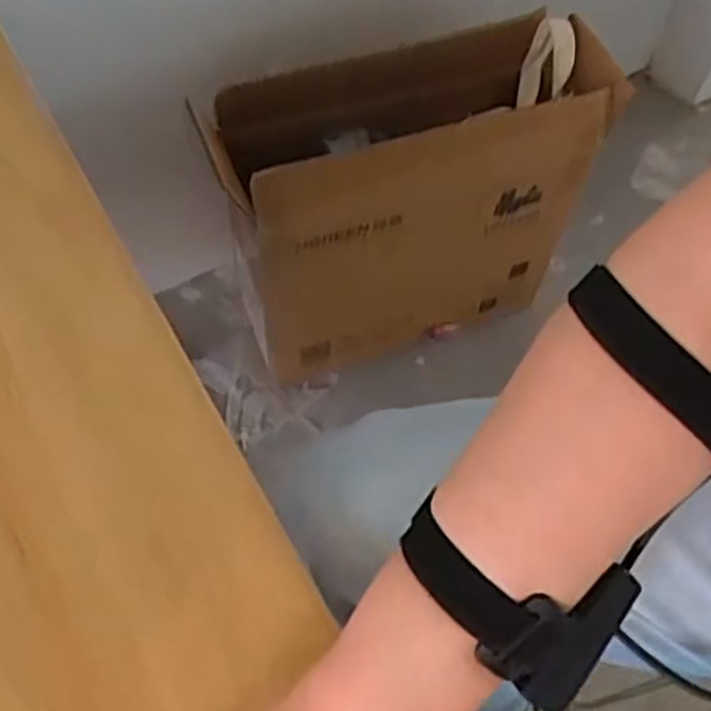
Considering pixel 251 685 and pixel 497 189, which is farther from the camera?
pixel 497 189

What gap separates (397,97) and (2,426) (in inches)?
19.97

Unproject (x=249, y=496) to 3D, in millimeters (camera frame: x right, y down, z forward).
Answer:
(-54, 72, 425)

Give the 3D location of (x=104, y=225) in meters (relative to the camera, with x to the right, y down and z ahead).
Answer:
(-0.153, -0.080, 0.495)

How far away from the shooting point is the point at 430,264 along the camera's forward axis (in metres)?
0.877

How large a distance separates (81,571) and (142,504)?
0.140 feet

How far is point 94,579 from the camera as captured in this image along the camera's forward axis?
16.58 inches

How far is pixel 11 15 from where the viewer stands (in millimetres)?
751

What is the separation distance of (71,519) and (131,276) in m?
0.140

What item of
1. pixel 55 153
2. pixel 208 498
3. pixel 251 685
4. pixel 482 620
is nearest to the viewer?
pixel 482 620

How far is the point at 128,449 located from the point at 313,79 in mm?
432

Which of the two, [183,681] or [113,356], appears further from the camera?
[113,356]

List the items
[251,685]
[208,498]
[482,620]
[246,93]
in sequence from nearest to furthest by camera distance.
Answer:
[482,620]
[251,685]
[208,498]
[246,93]

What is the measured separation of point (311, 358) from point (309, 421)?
7.4 centimetres

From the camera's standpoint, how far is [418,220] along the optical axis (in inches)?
31.60

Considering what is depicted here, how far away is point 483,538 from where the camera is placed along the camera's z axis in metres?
0.312

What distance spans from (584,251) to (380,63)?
475 millimetres

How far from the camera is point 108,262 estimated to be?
1.588ft

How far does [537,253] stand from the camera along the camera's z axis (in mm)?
945

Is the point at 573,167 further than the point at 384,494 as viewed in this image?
Yes

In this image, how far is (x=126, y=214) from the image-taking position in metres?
0.976

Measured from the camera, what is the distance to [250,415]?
96.0 cm

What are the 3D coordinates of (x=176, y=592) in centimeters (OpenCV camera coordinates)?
(-8.8, 11.6, 41.3)
